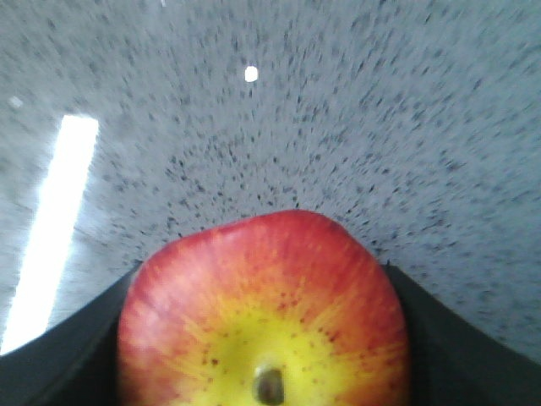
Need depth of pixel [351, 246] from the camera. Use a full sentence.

Along the camera's viewing axis, pixel [351, 246] is 9.1 cm out.

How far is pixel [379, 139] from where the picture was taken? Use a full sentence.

The range from the camera to pixel [379, 139] is 18.7 cm.

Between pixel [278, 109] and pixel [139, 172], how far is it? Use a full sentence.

Pixel [139, 172] and pixel [278, 109] sit about 6.8 cm from each other.

